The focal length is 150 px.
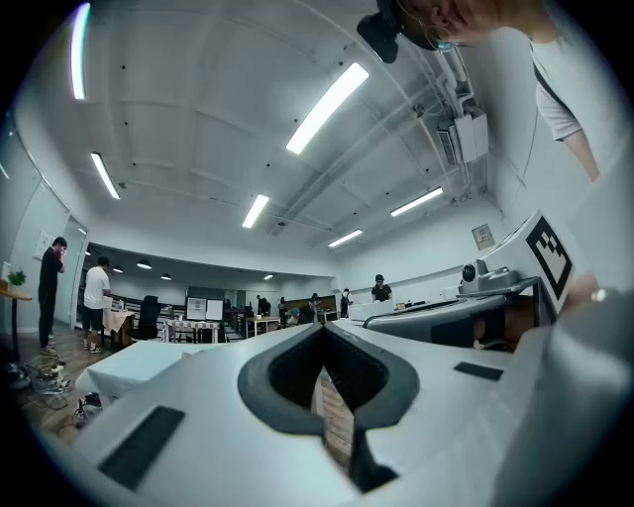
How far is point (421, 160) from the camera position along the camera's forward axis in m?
2.38

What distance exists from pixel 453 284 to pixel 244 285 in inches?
277.12

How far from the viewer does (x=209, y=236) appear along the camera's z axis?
3.50m

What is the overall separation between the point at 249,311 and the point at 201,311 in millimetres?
2046

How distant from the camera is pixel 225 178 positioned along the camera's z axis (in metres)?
2.75

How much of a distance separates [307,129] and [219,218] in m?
3.66

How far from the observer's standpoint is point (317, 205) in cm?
372.0

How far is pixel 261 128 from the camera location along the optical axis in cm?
187.1

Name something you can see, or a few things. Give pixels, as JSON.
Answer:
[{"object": "table", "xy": [124, 363]}]

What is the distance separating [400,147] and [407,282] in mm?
3590

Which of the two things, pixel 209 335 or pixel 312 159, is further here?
pixel 209 335

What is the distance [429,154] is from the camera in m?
2.23

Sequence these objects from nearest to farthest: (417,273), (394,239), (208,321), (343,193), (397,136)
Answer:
(397,136)
(208,321)
(343,193)
(417,273)
(394,239)

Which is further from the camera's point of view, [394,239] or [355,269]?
[355,269]

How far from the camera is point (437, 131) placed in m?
1.64

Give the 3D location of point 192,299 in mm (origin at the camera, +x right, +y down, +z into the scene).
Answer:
(-2519, 962, 2385)

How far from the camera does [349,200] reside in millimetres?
3571

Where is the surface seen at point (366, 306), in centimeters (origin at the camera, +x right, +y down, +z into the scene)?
(69.5, 82.0, 209.5)
